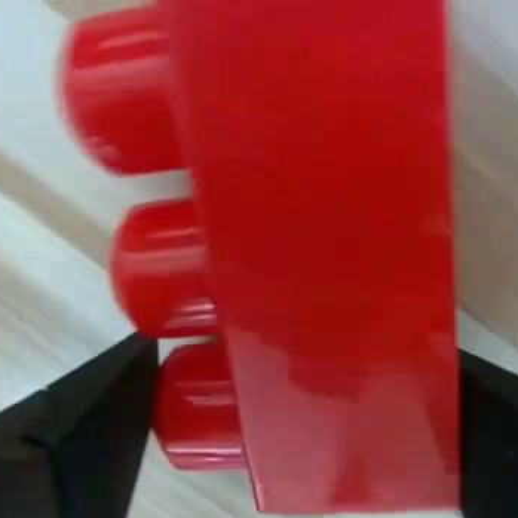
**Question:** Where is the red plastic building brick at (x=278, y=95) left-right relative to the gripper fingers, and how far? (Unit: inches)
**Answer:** Left by 0.2 inches.

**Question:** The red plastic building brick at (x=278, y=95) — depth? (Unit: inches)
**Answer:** 2.4 inches.

